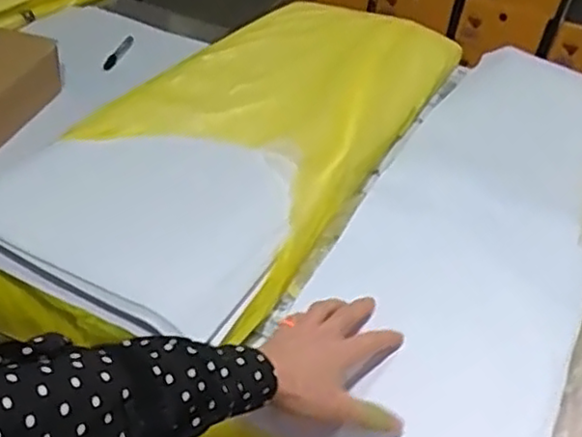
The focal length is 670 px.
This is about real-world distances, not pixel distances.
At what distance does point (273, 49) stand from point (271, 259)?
510 mm

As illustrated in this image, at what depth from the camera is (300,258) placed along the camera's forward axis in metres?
0.73

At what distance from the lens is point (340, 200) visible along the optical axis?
0.81 m

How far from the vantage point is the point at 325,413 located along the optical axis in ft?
1.68

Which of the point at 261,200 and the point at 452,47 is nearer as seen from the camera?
the point at 261,200

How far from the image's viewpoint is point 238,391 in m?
0.45

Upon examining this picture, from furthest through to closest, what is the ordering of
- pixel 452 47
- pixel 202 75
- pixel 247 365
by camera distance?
pixel 452 47 → pixel 202 75 → pixel 247 365

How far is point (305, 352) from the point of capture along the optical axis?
21.36 inches

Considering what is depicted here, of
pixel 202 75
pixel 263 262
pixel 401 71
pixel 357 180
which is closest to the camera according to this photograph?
pixel 263 262

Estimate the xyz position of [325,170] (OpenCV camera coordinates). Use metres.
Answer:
(0.042, -0.059, 0.832)

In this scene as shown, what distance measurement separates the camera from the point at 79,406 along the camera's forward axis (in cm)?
35.9

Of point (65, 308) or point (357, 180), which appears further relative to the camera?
point (357, 180)

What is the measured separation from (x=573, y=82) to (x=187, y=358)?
0.97m

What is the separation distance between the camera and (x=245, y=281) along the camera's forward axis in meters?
0.68

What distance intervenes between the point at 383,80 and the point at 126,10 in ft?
3.28

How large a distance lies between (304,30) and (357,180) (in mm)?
418

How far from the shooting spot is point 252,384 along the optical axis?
46.7 centimetres

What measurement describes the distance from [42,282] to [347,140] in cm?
43.4

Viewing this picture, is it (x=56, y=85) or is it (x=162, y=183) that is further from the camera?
(x=56, y=85)

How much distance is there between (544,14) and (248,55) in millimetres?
1194

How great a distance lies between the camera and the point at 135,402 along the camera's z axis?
389 millimetres

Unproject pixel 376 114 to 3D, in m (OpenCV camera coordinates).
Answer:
(0.120, -0.146, 0.968)

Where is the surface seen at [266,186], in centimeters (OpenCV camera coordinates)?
(-2.8, -3.6, 77.0)
